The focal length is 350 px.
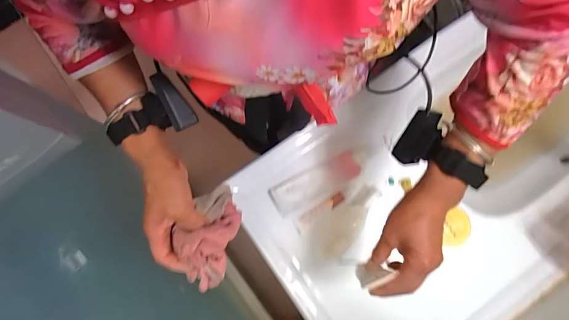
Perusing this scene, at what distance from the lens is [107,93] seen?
386mm

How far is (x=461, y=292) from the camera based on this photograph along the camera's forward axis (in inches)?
24.02

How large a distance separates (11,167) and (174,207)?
6.08 inches

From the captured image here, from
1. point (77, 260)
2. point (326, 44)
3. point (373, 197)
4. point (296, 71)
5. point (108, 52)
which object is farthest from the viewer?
point (373, 197)

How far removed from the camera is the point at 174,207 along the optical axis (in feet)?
1.301

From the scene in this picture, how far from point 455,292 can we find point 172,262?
49.1 centimetres

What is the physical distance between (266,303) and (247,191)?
730mm

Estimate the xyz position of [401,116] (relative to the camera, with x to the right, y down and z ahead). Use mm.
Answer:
(214, -81, 633)

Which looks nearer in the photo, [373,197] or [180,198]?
[180,198]

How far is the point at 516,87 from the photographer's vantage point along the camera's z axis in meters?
0.322

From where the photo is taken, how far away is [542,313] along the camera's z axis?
0.551 m

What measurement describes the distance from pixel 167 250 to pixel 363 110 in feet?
1.373

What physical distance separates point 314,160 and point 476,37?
1.319 ft

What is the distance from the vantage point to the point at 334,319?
0.586 meters

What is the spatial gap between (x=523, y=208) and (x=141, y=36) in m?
0.673

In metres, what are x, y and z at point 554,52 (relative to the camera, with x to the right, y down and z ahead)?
(0.232, -0.093, 0.297)

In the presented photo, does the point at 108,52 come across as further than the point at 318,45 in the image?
Yes

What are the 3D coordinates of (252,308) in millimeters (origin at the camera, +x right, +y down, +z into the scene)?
(-106, 494, 1152)

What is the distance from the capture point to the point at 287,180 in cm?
61.3

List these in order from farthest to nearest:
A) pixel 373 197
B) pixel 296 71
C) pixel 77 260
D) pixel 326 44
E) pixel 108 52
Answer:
pixel 373 197 > pixel 77 260 > pixel 108 52 > pixel 296 71 > pixel 326 44

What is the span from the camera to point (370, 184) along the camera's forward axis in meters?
0.604

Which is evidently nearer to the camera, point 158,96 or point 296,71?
point 296,71

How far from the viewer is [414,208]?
0.380m
